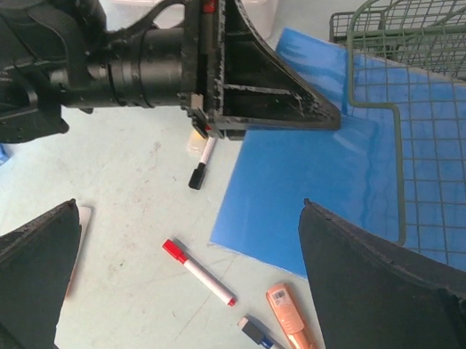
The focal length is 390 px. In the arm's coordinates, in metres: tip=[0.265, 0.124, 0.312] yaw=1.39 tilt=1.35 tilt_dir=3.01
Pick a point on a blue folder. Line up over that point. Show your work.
Blue folder: pixel (439, 167)
Where the gripper would land: (255, 299)
Gap right in the image ≈ 0.131 m
Gap up in the image ≈ 0.048 m
Image right, in the arm's axes = (cos(yaw), sin(yaw)) = (cos(1.39), sin(1.39)) = (0.180, 0.984)
Image up, in the arm's axes = (-sin(yaw), cos(yaw)) = (-0.984, 0.180)
Move = gap right × image right + gap up × image up = 0.131 × (0.180, 0.984) + 0.048 × (-0.984, 0.180) = (-0.024, 0.138) m
New position = tip + move = (0.265, 0.124) + (-0.024, 0.138) = (0.241, 0.262) m
Length of the move = √((-0.024)² + 0.138²) = 0.140 m
Lined up already (within 0.02 m)? 0.140 ≥ 0.02, so no
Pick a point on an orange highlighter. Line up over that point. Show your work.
Orange highlighter: pixel (279, 297)
Where the gripper would land: (255, 299)
Gap right in the image ≈ 0.027 m
Gap up in the image ≈ -0.001 m
Image right, in the arm's axes = (cos(yaw), sin(yaw)) = (cos(1.39), sin(1.39)) = (0.180, 0.984)
Image up, in the arm's axes = (-sin(yaw), cos(yaw)) = (-0.984, 0.180)
Move = gap right × image right + gap up × image up = 0.027 × (0.180, 0.984) + (-0.001) × (-0.984, 0.180) = (0.006, 0.026) m
New position = tip + move = (0.265, 0.124) + (0.006, 0.026) = (0.271, 0.150) m
Length of the move = √(0.006² + 0.026²) = 0.027 m
Lined up already (within 0.02 m)? 0.027 ≥ 0.02, so no
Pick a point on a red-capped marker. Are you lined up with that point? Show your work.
Red-capped marker: pixel (169, 245)
Where the gripper would land: (255, 299)
Gap right in the image ≈ -0.094 m
Gap up in the image ≈ 0.061 m
Image right, in the arm's axes = (cos(yaw), sin(yaw)) = (cos(1.39), sin(1.39)) = (0.180, 0.984)
Image up, in the arm's axes = (-sin(yaw), cos(yaw)) = (-0.984, 0.180)
Move = gap right × image right + gap up × image up = -0.094 × (0.180, 0.984) + 0.061 × (-0.984, 0.180) = (-0.077, -0.082) m
New position = tip + move = (0.265, 0.124) + (-0.077, -0.082) = (0.188, 0.042) m
Length of the move = √((-0.077)² + (-0.082)²) = 0.112 m
Lined up (within 0.02 m)? 0.112 ≥ 0.02, so no
